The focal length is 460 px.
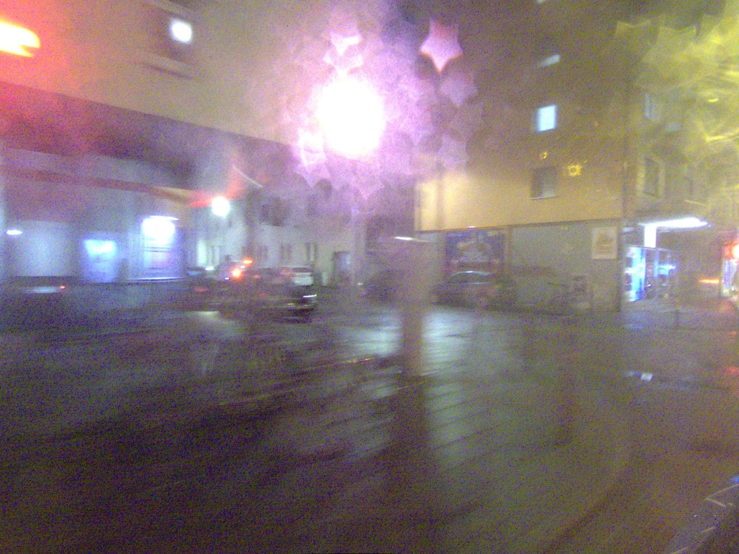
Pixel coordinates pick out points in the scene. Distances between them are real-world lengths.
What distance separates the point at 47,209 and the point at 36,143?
950mm

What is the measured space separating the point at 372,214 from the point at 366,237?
160 centimetres

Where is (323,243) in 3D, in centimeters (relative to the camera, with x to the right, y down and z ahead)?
(-351, -240, 3448)

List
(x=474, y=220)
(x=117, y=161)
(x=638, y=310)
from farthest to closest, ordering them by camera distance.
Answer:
(x=474, y=220) > (x=638, y=310) > (x=117, y=161)

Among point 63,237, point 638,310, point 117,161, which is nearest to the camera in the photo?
point 63,237

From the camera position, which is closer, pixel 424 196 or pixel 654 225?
pixel 654 225

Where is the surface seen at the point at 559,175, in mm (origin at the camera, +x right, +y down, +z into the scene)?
(8037, -4158, 19746)

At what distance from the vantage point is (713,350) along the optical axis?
889 cm

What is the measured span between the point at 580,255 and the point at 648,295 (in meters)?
3.60

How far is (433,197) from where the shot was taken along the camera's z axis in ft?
81.3

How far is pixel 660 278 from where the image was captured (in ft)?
68.3

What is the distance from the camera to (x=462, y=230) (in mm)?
23430

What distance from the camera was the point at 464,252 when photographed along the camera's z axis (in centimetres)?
2337

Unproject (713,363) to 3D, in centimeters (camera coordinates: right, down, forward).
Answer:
(560, 136, 772)

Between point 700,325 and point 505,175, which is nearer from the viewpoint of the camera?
point 700,325

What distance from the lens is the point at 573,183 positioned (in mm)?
19242

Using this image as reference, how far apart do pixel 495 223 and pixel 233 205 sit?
3261cm

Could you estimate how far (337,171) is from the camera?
9746 millimetres

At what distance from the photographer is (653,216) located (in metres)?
18.1

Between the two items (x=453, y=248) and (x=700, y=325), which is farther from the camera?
(x=453, y=248)

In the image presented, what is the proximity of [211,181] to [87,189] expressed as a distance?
4.24m

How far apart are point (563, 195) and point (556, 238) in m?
1.74

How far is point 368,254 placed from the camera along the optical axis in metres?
32.3
